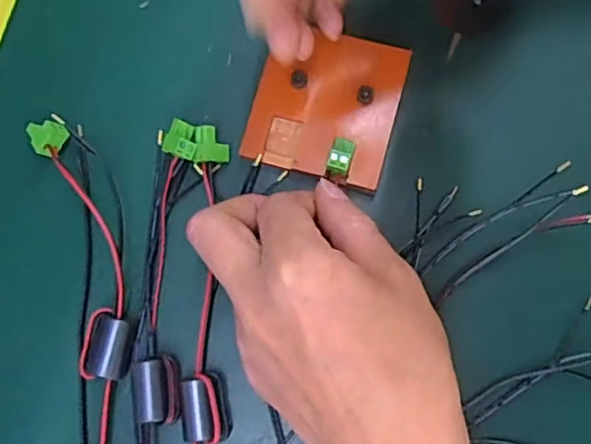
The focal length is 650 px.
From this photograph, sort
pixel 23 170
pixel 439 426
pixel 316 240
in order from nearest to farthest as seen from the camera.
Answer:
pixel 439 426 < pixel 316 240 < pixel 23 170

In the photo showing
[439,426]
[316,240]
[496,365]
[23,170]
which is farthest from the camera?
[23,170]

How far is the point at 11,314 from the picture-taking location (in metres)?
0.335

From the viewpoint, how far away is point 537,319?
31.7 centimetres

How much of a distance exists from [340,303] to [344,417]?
0.043 metres

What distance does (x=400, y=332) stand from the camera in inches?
9.92

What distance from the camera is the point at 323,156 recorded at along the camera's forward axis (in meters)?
0.330

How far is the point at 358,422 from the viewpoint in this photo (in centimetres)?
24.3

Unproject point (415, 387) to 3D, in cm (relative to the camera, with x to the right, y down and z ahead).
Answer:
(4.5, 6.2, 24.3)

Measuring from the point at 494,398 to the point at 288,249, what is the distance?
0.436 feet

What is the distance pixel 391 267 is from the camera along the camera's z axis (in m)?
0.276

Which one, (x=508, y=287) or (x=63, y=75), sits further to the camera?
(x=63, y=75)

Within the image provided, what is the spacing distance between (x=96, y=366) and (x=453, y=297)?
0.178 m

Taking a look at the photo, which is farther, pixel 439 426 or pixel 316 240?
pixel 316 240

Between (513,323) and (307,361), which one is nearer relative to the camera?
(307,361)

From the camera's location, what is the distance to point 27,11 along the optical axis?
1.197ft

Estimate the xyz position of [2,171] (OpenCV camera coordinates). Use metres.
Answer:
(-0.157, -0.027, 0.348)

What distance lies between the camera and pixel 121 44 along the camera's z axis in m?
0.358

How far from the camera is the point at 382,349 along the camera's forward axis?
246mm

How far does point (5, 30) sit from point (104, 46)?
5.9 cm

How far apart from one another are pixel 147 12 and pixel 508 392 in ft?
0.900

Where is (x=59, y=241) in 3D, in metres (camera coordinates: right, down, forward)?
(-0.125, 0.010, 0.346)

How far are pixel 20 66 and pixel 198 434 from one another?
219 millimetres
